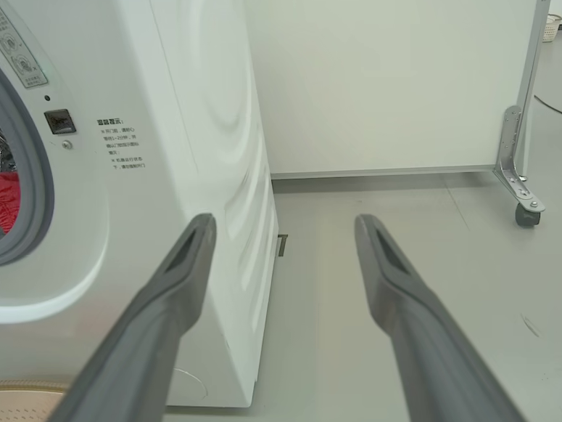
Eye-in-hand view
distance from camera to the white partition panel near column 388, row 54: 0.801 meters
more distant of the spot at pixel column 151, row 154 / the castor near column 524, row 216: the castor near column 524, row 216
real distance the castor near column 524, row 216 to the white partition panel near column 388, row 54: 0.476 meters
